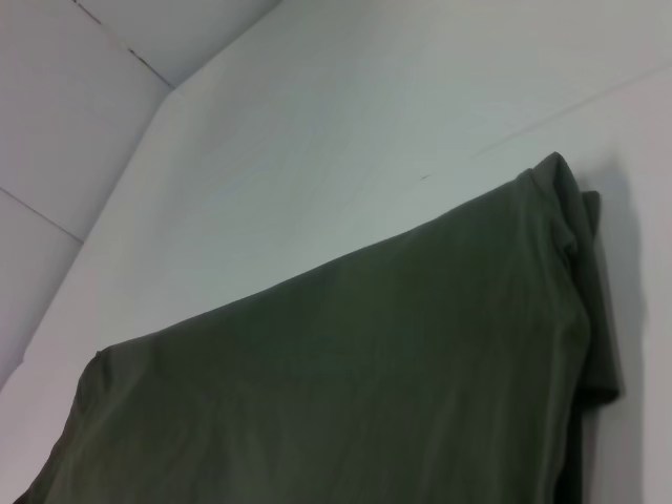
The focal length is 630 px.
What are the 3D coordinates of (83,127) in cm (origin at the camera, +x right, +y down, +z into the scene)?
(-43.5, -21.4, 108.1)

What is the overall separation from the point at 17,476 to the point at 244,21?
2.464ft

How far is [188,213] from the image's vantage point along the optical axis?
2.507 ft

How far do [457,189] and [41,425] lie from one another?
0.54 metres

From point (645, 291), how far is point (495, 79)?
0.23m

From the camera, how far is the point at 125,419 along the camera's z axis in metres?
0.55

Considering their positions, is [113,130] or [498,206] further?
[113,130]

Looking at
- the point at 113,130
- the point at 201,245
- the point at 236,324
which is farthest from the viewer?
the point at 113,130

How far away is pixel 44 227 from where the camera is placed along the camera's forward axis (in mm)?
999

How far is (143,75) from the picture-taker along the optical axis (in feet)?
3.88

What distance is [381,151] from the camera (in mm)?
522

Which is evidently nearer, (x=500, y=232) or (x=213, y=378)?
(x=500, y=232)

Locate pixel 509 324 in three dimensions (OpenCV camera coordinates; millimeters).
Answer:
(81, 34, 309)

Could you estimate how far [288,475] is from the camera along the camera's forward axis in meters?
0.37

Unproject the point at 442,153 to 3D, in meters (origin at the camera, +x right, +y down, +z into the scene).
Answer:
(0.073, -0.073, 0.459)

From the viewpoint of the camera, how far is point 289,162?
64.3 cm

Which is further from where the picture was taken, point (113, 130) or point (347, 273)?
point (113, 130)

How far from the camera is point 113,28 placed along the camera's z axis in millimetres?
1130

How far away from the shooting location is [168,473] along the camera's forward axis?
45.1 centimetres

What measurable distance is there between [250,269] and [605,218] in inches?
12.69

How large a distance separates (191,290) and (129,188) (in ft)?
1.53

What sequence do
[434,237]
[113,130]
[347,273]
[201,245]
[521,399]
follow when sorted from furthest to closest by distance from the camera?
[113,130] → [201,245] → [347,273] → [434,237] → [521,399]

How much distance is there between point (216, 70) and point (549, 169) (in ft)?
2.79
